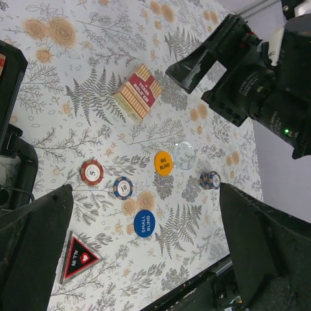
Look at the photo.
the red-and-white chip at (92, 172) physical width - 0.037m
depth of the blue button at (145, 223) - 0.456m
